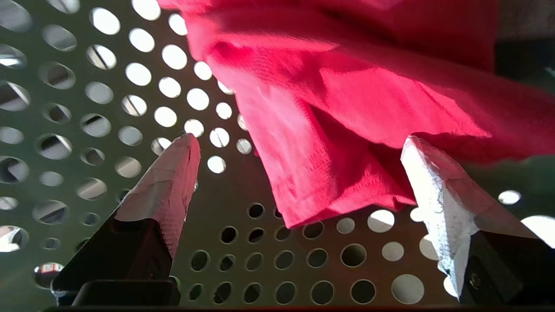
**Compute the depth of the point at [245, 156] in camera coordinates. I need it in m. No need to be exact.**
The depth is 0.26 m.

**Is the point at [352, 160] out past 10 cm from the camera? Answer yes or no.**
yes

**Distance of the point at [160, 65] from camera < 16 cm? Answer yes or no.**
no

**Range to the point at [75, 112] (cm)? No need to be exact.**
Maybe 20 cm.

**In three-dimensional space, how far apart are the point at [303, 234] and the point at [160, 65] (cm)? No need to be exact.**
Around 17 cm.

